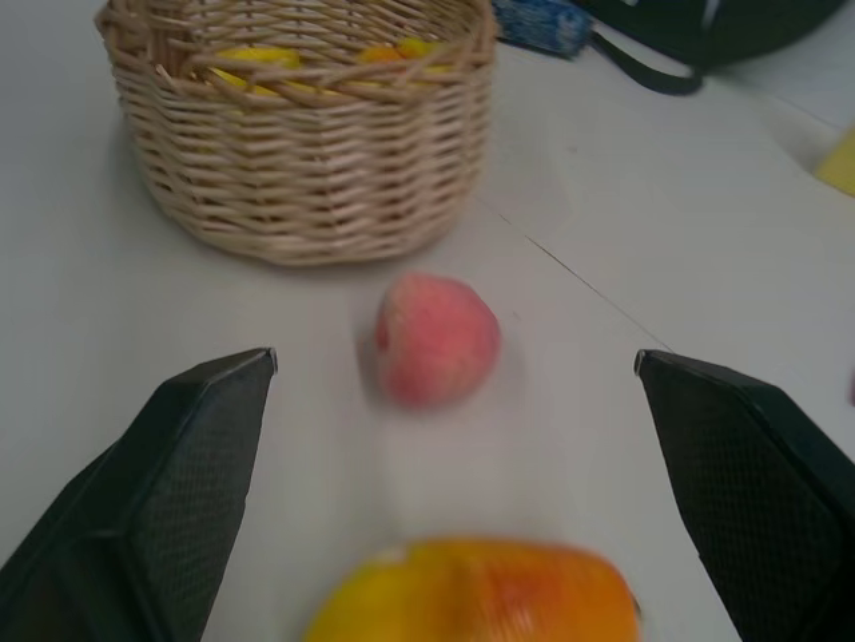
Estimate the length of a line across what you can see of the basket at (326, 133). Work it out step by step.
Actual size ≈ 16.7 cm
Edges: (132, 133), (485, 133)
Apparent size = 485 − 132 = 353 px
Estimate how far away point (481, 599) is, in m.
0.143
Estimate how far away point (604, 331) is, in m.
0.279
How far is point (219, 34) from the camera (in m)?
0.329
